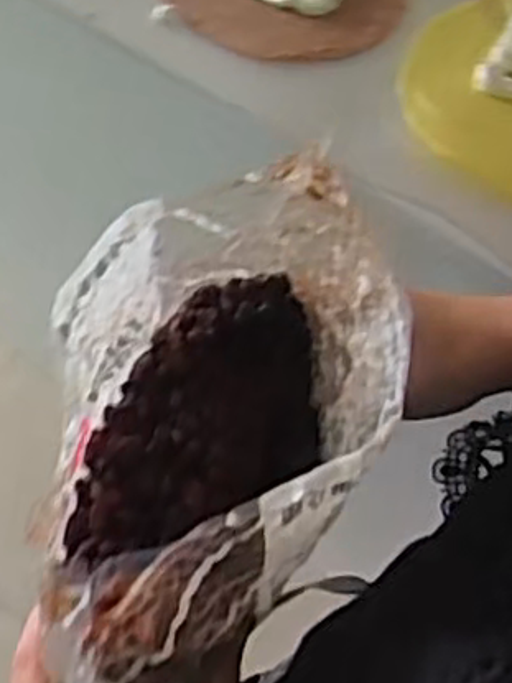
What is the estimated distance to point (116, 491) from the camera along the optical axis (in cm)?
37.0

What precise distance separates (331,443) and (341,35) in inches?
18.37

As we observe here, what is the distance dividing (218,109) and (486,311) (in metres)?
0.336

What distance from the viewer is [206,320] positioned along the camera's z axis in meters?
0.391

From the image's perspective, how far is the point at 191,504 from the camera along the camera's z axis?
363mm

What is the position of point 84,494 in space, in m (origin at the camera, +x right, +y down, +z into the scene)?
(-0.062, 0.054, 0.381)

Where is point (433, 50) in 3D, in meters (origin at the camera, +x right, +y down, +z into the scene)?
(0.139, -0.225, 0.785)

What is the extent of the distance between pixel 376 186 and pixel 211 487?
38.8 cm

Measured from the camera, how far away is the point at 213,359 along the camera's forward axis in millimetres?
393

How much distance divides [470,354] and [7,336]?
4.289 ft

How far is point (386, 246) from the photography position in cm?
72.3

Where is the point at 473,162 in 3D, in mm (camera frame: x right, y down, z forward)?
(154, -128, 735)

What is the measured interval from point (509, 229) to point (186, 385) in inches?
15.95

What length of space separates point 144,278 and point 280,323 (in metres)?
0.065

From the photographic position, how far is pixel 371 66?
2.541ft

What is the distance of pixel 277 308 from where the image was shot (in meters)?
0.401

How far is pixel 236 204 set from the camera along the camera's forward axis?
1.161ft

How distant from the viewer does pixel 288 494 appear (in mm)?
290
